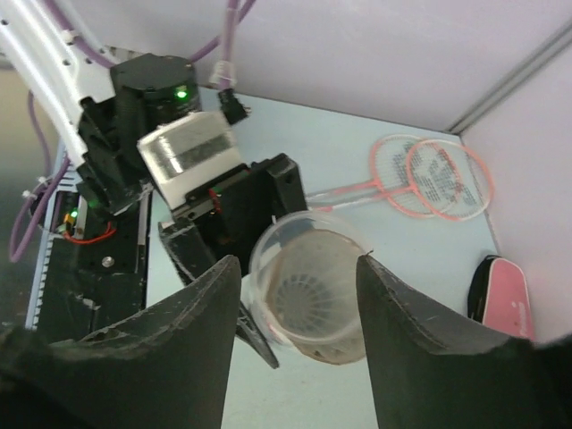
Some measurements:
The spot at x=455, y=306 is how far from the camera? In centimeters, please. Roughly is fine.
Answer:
Somewhere near 72 cm.
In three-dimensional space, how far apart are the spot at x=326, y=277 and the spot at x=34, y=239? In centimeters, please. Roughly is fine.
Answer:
About 47 cm apart.
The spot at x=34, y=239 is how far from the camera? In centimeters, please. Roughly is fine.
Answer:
The depth is 52 cm.
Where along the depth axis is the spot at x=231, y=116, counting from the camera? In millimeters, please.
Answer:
It's 228 mm away.
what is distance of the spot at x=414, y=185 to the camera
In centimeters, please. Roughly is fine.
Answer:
80 cm.
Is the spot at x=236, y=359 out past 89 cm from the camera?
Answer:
No.
